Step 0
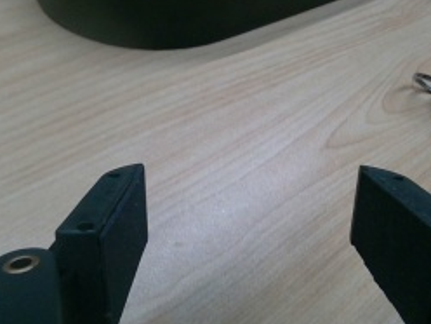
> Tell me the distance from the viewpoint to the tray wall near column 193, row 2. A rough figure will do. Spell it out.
Eight inches.
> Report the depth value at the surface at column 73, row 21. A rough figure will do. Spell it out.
Eight inches.
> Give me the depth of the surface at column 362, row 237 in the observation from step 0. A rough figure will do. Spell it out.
Four inches.
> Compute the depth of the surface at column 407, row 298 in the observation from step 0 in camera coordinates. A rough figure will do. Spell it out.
Three inches.
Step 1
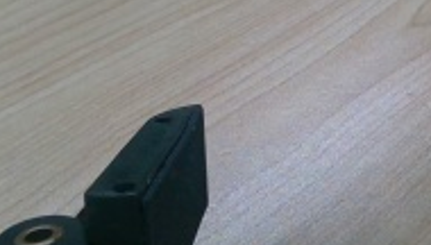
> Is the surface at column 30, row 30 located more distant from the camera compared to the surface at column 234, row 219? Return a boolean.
True
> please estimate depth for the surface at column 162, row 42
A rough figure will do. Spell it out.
Seven inches.
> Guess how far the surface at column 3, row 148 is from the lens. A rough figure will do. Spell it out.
Six inches.
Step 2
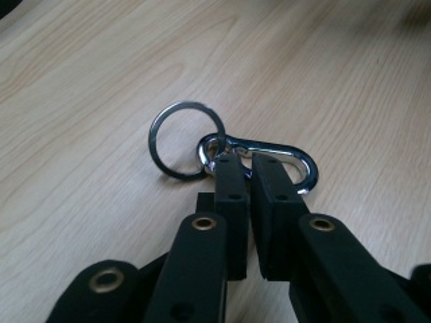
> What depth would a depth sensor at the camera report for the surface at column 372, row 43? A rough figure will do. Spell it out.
Six inches.
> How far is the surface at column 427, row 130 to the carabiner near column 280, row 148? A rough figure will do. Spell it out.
Three inches.
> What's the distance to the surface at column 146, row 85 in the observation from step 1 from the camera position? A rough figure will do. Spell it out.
Six inches.
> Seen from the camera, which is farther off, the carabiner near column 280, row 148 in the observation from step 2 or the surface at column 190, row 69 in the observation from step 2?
The surface at column 190, row 69 in the observation from step 2.
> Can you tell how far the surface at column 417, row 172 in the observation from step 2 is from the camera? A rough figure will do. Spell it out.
Five inches.
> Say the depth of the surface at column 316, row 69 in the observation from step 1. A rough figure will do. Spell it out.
Six inches.
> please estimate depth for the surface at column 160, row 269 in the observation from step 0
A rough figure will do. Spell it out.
Five inches.
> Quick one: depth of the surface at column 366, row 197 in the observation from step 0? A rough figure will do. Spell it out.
Four inches.
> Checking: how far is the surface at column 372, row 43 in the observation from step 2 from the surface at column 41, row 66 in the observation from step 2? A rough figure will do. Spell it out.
Seven inches.
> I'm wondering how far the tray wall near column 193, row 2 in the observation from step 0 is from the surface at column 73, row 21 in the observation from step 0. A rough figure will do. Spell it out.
Three inches.
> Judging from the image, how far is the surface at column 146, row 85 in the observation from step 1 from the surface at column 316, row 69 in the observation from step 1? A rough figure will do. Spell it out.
Two inches.
